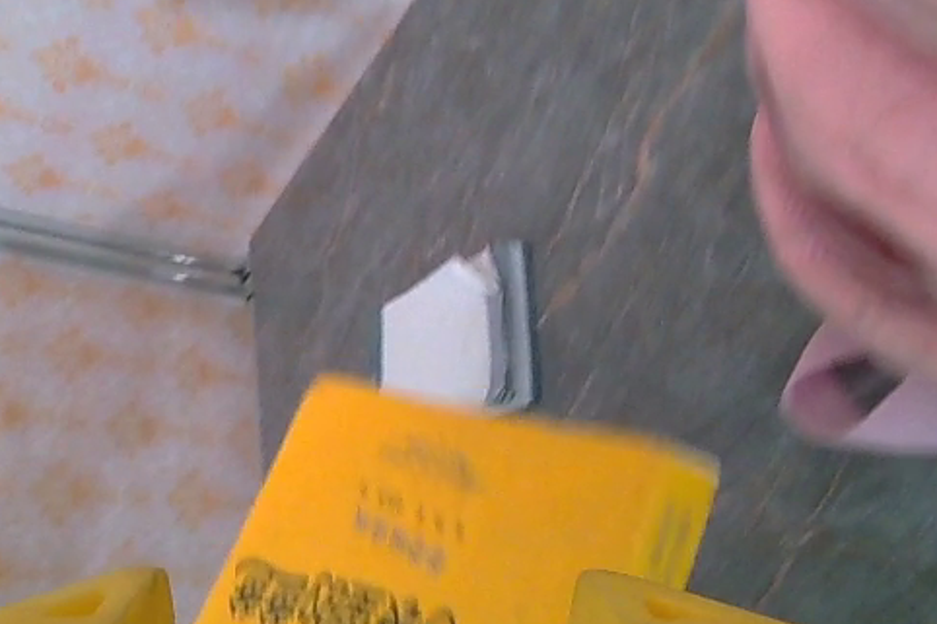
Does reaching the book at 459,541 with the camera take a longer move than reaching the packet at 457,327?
no
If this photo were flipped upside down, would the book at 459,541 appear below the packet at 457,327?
no
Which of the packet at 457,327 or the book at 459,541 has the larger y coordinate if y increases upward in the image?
the packet
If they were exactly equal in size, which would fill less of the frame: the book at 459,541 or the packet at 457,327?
the packet
